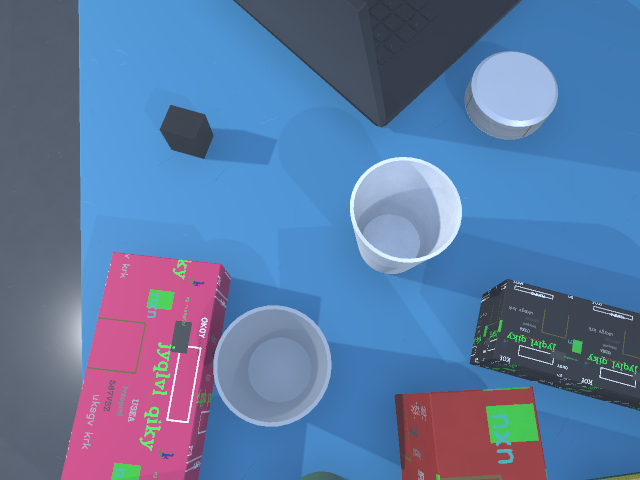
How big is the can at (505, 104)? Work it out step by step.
Real size ≈ 8.7 cm
Endpoints: (491, 135), (530, 56)
Size in pixels = √((530 − 491)² + (135 − 56)²) = 88 px
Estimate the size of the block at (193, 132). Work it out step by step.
Real size ≈ 5.2 cm
Endpoints: (162, 124), (212, 138)
Size in pixels = √((212 − 162)² + (138 − 124)²) = 52 px
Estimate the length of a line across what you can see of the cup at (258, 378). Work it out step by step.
Real size ≈ 8.9 cm
Endpoints: (229, 408), (314, 323)
Size in pixels = √((314 − 229)² + (408 − 323)²) = 120 px
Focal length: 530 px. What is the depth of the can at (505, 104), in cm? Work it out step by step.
Depth = focal length × real size ÷ size in pixels = 530 × 8.7 ÷ 88 = 52.4 cm
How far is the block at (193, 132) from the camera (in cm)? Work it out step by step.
Depth = focal length × real size ÷ size in pixels = 530 × 5.2 ÷ 52 = 53.0 cm
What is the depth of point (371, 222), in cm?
51.4
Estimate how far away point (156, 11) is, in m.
0.588
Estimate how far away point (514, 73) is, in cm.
52.6
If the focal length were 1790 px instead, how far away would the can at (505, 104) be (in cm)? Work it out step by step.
Depth = focal length × real size ÷ size in pixels = 1790 × 8.7 ÷ 88 = 177.0 cm
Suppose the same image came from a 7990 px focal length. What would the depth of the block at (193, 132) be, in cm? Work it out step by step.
Depth = focal length × real size ÷ size in pixels = 7990 × 5.2 ÷ 52 = 799.0 cm
